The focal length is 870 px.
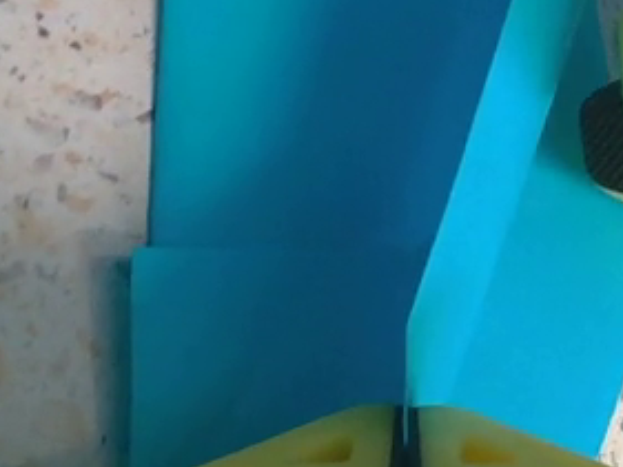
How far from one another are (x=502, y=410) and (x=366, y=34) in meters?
0.06

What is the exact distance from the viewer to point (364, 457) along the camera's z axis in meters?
0.08

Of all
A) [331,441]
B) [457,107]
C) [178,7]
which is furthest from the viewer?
[457,107]

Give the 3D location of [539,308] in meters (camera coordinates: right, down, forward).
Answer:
(0.036, 0.012, 0.136)

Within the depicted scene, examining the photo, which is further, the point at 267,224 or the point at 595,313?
the point at 595,313

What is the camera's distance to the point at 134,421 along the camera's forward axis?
0.308 feet

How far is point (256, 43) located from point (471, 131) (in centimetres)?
3.9

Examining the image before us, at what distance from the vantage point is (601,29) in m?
0.16

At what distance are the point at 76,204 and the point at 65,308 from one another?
1.1 centimetres

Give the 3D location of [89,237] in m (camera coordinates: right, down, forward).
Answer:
(-0.023, 0.000, 0.094)

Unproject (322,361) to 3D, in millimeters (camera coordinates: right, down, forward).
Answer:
(2, 15, 108)

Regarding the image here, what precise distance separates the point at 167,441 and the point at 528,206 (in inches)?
2.78

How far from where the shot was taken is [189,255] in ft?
0.33

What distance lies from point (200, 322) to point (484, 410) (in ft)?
0.16

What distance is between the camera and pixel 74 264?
0.304 feet

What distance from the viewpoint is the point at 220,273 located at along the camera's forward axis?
0.336 ft

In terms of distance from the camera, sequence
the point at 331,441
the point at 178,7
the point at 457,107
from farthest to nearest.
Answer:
1. the point at 457,107
2. the point at 178,7
3. the point at 331,441

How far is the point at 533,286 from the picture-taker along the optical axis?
0.446 feet

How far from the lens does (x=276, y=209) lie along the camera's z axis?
0.11 m

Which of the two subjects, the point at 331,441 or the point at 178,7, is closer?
the point at 331,441

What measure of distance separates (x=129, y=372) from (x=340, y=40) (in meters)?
0.05

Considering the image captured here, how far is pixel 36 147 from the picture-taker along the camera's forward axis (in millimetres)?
92
